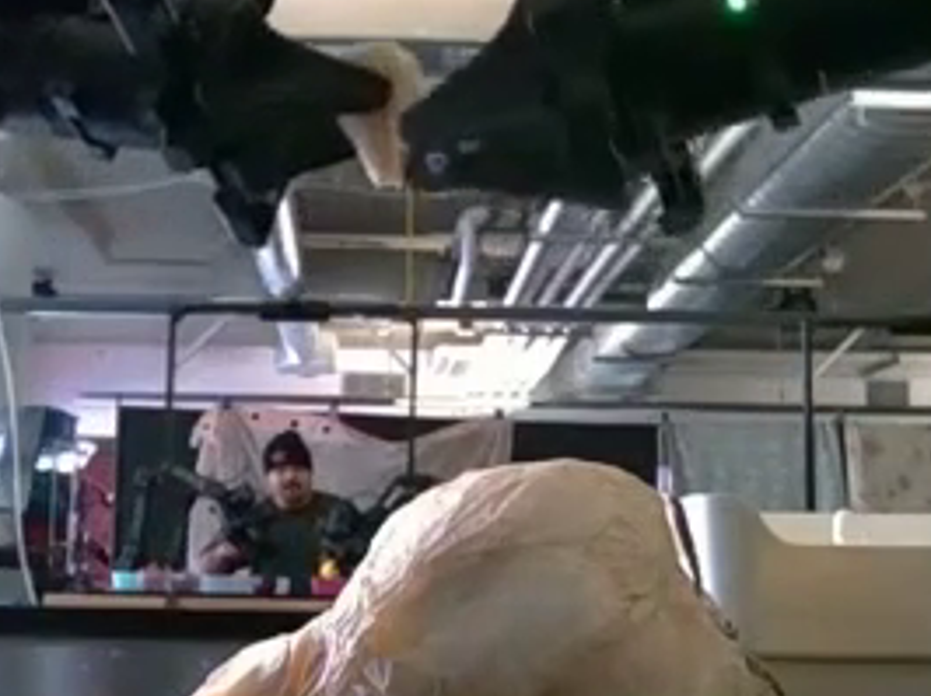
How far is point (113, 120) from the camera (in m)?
0.51
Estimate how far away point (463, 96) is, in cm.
44.9
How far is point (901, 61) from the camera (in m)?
0.40
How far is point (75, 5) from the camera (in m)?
0.55
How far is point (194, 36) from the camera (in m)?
0.48
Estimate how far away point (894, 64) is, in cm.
40.4
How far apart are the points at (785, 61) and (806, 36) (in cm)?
1.0
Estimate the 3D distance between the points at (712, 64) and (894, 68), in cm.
6.3
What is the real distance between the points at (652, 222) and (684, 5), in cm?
10.5
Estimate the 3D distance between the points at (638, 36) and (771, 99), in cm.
5.4
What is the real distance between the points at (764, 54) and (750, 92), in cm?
1.7
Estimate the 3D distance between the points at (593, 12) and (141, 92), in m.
0.22
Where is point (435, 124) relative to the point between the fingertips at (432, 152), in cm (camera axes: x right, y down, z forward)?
0.0, -0.2, -3.1
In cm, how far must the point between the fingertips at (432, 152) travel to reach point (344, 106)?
4.2
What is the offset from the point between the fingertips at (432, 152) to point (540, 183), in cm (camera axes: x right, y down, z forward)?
4.6, 1.4, -0.2
